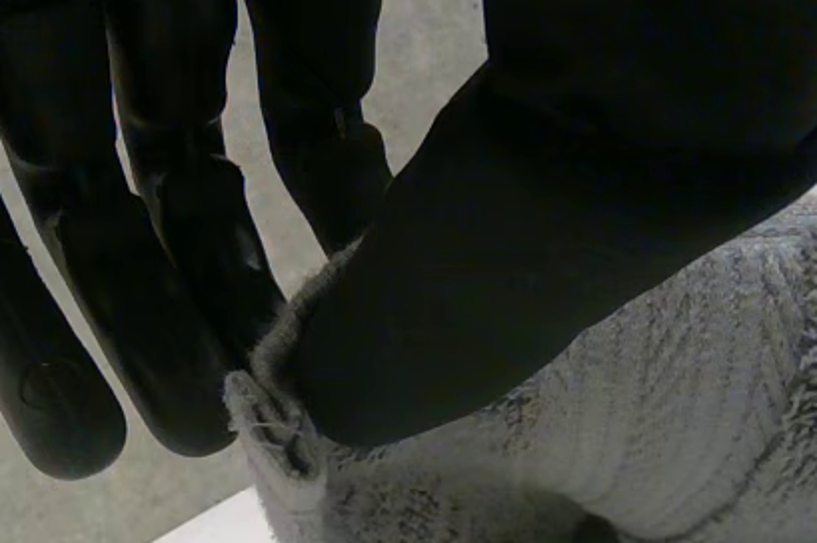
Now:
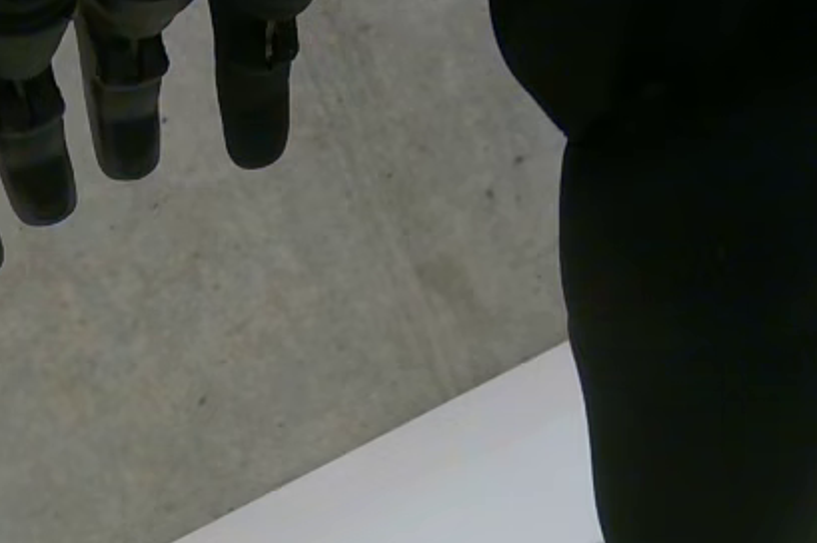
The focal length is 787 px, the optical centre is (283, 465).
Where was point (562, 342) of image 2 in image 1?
hidden
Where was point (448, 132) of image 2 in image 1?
[420, 109]
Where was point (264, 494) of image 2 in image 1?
[251, 483]
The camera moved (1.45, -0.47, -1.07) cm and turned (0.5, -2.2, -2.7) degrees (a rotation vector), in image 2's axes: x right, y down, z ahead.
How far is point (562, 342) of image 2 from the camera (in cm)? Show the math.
Same point in image 1: hidden, so can't triangulate
Depth ~ 72.6 cm
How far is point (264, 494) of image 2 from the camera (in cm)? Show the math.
Same point in image 1: (251, 483)
Lens distortion: small
Corrected for the turn = (251, 483) rotated by (-0.5, 2.2, 2.7) degrees = (280, 489)
Shift in x = 280 - 264 = 16 px
Pixels from centre = 280 - 283 = -3 px
Depth = (focal length * move right - pixels from centre * move ahead) / shift = (787 * 1.45 - (-3) * (-1.07)) / 16 = (1141.15 - 3.21) / 16 = 1137.94 / 16 = 71.1 cm
